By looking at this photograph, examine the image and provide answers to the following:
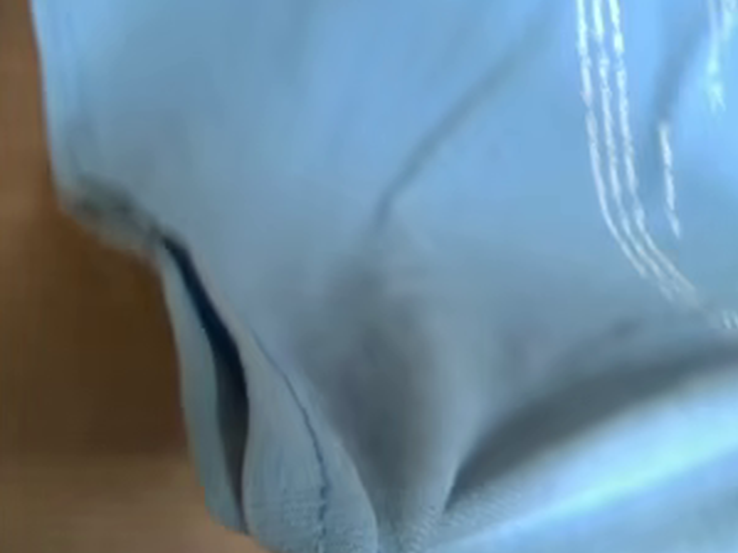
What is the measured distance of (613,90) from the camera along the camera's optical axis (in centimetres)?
36.1

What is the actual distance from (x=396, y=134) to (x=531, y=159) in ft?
0.199

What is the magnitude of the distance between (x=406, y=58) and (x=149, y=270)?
14.8cm

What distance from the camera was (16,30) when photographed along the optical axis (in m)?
0.350

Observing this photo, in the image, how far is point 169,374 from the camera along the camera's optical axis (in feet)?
1.191

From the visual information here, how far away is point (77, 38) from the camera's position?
0.355 metres

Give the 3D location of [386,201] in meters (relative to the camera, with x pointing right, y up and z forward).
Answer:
(0.007, 0.032, 0.349)

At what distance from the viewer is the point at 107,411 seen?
35.9 centimetres

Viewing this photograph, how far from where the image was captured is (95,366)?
0.358 metres

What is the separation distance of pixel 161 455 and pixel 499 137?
209 millimetres

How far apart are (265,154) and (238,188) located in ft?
0.063

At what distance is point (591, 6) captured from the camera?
36.0cm

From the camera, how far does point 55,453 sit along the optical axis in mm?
357

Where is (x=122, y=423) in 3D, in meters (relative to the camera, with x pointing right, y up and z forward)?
(-0.112, -0.067, 0.360)

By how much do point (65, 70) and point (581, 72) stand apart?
0.228m

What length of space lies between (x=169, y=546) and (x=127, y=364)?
8.7 cm

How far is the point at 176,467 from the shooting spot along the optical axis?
1.196 feet

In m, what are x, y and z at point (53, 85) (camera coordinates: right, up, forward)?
(-0.139, 0.084, 0.353)
